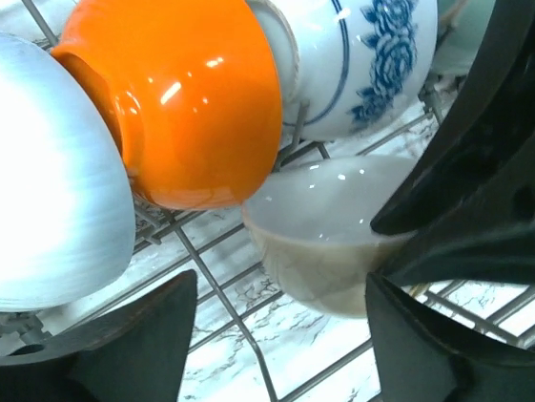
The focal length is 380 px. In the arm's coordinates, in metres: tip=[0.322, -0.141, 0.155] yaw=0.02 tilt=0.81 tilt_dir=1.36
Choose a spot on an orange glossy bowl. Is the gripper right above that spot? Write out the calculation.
Orange glossy bowl: at (178, 75)
Going straight down, the gripper lands at: (270, 268)
Offset right in the image ≈ -0.037 m
Offset up in the image ≈ 0.079 m
Image right, in the arm's axes = (cos(yaw), sin(yaw)) = (cos(0.02), sin(0.02)) = (1.000, 0.020)
Image up, in the arm's axes = (-sin(yaw), cos(yaw)) = (-0.020, 1.000)
Move = offset right · image right + offset up · image up = -0.037 · (1.000, 0.020) + 0.079 · (-0.020, 1.000) = (-0.039, 0.078) m
Target = tip + move = (0.322, -0.141) + (-0.039, 0.078) = (0.283, -0.063) m
Length of the move = √((-0.039)² + 0.078²) = 0.087 m
Lined up (within 0.02 m)? 0.087 ≥ 0.02, so no
